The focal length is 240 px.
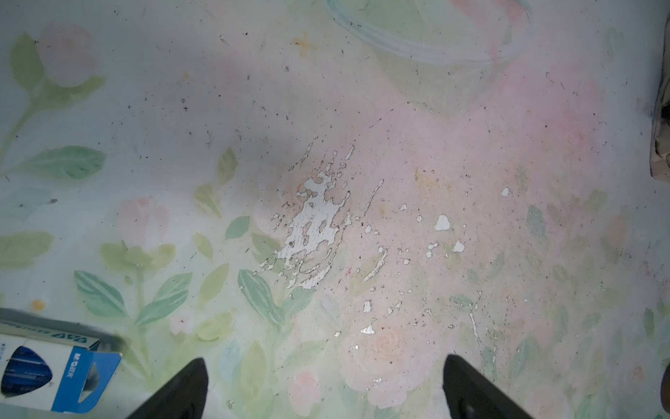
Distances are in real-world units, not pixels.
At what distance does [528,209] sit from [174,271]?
1.379 ft

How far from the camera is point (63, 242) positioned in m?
0.181

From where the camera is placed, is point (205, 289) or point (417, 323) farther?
point (417, 323)

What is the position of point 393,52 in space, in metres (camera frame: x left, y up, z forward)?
(-0.062, 0.156, 0.273)

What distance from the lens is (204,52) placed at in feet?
0.710

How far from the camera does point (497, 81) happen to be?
318 mm

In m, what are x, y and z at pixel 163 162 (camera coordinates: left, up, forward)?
(0.148, 0.037, 0.204)

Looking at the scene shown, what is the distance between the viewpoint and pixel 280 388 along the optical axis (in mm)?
229

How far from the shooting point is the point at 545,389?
1.123 ft

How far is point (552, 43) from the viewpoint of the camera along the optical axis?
1.141ft

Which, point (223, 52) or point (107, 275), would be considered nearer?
point (107, 275)

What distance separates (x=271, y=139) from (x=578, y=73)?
43.5cm

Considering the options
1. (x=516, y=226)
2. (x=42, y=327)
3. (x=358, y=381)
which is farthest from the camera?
(x=516, y=226)

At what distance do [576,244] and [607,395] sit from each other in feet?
0.807

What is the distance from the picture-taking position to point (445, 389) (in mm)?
89

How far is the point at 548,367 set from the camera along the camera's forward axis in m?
0.344

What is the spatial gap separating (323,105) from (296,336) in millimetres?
218

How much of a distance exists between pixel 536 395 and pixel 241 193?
1.535 feet

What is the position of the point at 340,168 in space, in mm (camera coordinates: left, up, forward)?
(-5, 38, 252)

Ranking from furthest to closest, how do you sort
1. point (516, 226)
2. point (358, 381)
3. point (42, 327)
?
1. point (516, 226)
2. point (358, 381)
3. point (42, 327)

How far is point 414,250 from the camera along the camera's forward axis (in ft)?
0.910

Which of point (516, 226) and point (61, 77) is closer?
point (61, 77)

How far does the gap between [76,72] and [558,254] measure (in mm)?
564
